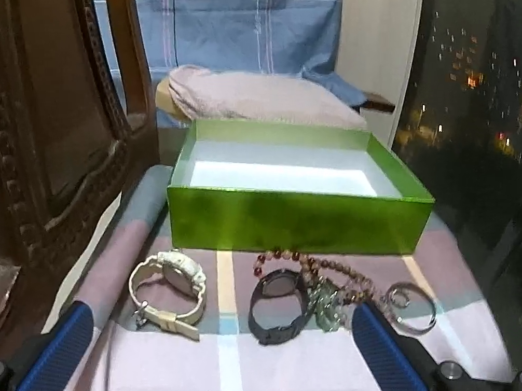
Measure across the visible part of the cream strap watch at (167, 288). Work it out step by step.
True size ≈ 6.4 cm
Edges: (160, 329), (174, 251)
Size in the image = √((174 - 160)² + (329 - 251)²) = 79 px
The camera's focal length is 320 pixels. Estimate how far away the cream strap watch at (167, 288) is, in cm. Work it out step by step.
Distance = focal length × true size / size in the image = 320 × 6.4 / 79 = 25.9 cm
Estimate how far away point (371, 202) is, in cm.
28.2
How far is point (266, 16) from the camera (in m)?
0.94
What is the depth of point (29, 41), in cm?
15.6
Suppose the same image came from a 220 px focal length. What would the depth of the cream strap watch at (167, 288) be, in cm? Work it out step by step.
Distance = focal length × true size / size in the image = 220 × 6.4 / 79 = 17.8 cm
